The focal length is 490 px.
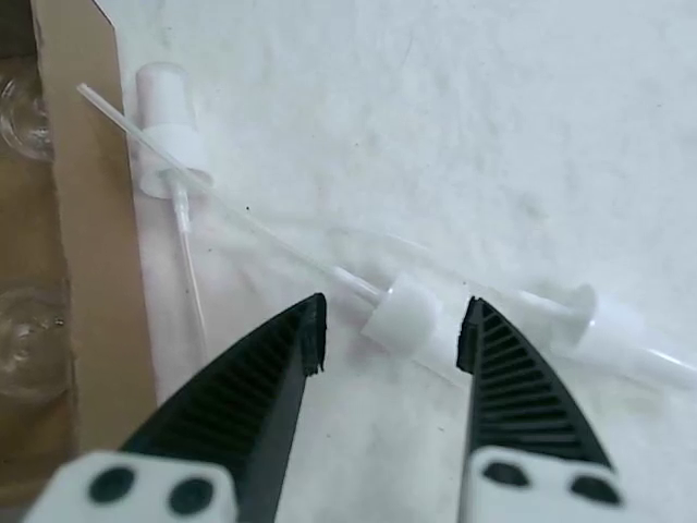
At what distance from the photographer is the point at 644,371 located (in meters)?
0.148

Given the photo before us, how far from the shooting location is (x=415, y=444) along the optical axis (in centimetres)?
16.0

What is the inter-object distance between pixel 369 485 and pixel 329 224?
8.8 cm

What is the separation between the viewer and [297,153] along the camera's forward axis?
183mm

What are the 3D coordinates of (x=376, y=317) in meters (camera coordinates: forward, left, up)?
(0.149, -0.005, -0.017)

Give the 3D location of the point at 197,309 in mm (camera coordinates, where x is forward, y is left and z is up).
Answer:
(171, 56, -17)

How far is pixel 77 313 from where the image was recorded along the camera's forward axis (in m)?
0.124

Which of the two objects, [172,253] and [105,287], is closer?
[105,287]

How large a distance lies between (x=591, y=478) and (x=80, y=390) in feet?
0.365

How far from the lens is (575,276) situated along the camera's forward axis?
16.9cm

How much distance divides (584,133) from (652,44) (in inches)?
1.84

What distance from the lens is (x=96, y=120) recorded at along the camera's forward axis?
15.6 cm

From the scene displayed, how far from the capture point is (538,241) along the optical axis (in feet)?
0.565

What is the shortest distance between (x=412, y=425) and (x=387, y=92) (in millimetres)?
121

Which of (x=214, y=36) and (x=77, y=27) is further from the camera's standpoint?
(x=214, y=36)

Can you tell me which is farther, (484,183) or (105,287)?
(484,183)

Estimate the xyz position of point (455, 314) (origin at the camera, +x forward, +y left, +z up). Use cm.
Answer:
(16.8, -3.3, -1.8)

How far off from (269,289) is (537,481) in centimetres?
11.8

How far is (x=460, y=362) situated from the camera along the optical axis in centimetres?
12.6

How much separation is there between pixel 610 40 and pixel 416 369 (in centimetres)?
14.4

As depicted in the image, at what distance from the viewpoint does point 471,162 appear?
7.06 inches
